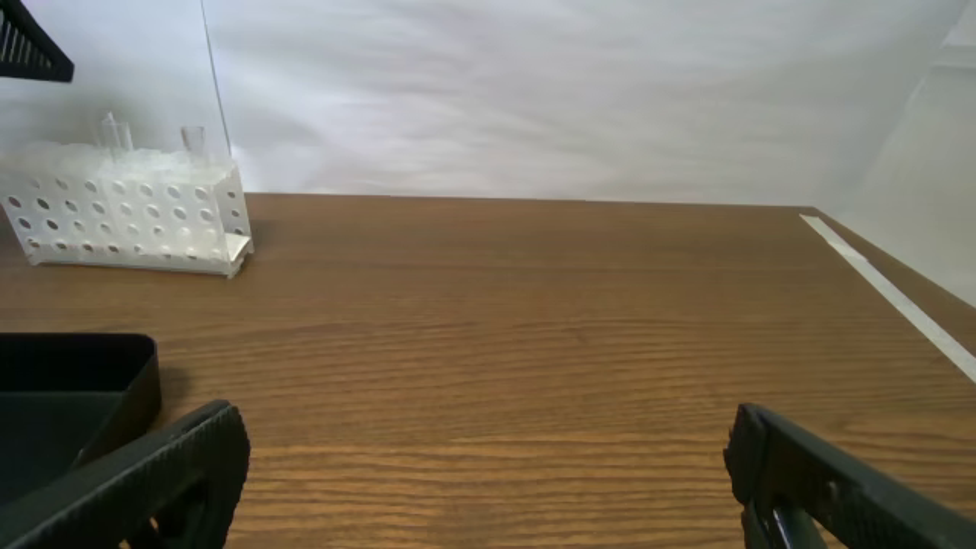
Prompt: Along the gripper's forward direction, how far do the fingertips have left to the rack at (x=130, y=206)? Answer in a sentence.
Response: For the fingertips to be even with the rack at (x=130, y=206), the arm must advance 0.288 m.

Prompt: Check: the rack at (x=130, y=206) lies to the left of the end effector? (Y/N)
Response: Y.

